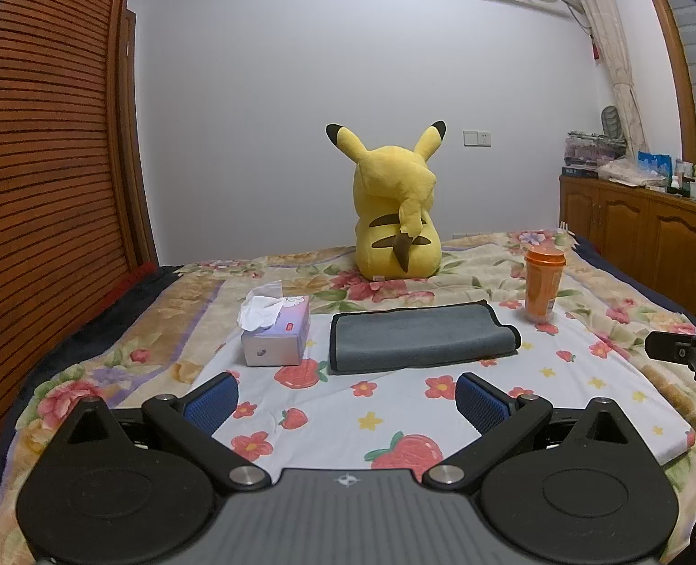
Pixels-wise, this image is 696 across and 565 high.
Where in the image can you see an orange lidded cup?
(544,284)

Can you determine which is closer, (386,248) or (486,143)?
(386,248)

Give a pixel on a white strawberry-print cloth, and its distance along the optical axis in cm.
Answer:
(392,411), 39.7 cm

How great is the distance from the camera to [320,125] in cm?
170.0

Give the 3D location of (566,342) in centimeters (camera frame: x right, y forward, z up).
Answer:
(38.3, 49.7, -10.1)

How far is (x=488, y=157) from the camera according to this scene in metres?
1.77

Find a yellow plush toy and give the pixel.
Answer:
[394,216]

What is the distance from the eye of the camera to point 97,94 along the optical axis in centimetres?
64.5

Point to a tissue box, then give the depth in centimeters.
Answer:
(276,336), 49.9 centimeters

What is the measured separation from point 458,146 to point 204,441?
1986mm

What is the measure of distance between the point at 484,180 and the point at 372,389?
174.8 centimetres

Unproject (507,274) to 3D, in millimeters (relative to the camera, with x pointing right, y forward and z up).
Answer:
(449, 878, 27)

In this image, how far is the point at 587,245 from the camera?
3.375 ft

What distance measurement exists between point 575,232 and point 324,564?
2.23 meters

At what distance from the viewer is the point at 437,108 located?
168.0 centimetres

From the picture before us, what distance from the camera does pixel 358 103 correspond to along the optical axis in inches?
65.58

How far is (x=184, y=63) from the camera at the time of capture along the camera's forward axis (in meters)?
1.51

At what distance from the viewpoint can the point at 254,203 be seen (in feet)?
5.99

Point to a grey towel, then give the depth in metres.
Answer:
(417, 336), 0.546 metres

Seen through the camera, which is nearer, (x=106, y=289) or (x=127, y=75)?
(x=106, y=289)

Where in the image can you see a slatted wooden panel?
[51,188]

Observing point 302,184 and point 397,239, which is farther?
point 302,184

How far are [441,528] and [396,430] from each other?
0.35 metres
